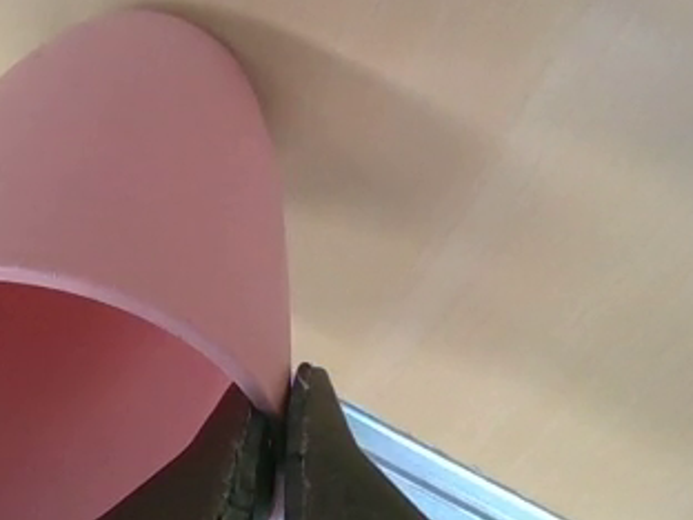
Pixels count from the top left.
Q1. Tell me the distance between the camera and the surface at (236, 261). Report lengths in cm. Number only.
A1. 13

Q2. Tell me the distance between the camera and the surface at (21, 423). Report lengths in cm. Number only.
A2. 17

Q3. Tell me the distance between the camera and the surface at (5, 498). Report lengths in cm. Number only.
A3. 16

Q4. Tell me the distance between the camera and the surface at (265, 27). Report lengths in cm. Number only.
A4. 19

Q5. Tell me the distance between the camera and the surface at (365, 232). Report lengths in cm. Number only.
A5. 22

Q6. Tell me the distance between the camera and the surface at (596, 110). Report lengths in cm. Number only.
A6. 18

